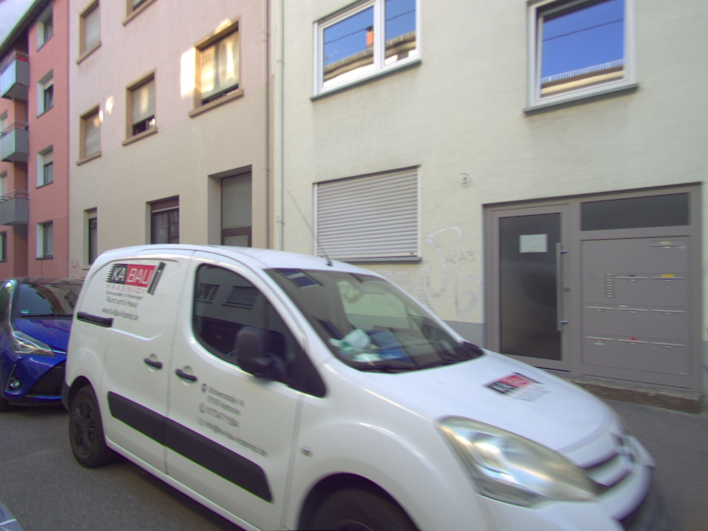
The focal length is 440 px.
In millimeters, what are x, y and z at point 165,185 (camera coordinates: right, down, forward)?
(-4617, -1908, 10536)

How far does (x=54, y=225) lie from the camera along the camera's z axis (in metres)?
15.2

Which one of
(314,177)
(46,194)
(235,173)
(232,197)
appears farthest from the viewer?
(46,194)

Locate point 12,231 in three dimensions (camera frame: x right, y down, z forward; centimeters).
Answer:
(-1508, -146, 1847)

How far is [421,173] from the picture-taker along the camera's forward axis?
6389 millimetres

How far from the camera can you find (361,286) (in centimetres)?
284

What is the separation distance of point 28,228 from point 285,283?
19.5m

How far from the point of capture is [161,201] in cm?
1090

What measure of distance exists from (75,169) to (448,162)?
13295mm

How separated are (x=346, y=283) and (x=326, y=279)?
5.3 inches

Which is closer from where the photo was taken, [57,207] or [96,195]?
[96,195]

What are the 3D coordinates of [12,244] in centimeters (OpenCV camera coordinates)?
(-1505, -91, 1844)

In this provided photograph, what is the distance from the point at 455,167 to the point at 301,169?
287 cm

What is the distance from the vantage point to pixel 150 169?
11.0 metres

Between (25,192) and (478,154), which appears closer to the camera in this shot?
(478,154)

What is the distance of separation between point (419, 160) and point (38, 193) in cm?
1650

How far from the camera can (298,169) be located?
7741 millimetres

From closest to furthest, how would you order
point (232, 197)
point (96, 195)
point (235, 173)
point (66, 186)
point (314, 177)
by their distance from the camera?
point (314, 177) → point (235, 173) → point (232, 197) → point (96, 195) → point (66, 186)

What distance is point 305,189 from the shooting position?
25.1ft

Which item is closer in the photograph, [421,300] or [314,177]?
[421,300]

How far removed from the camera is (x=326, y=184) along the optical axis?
7.45m

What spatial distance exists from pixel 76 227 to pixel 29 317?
1074 centimetres

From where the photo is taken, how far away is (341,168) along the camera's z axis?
717cm
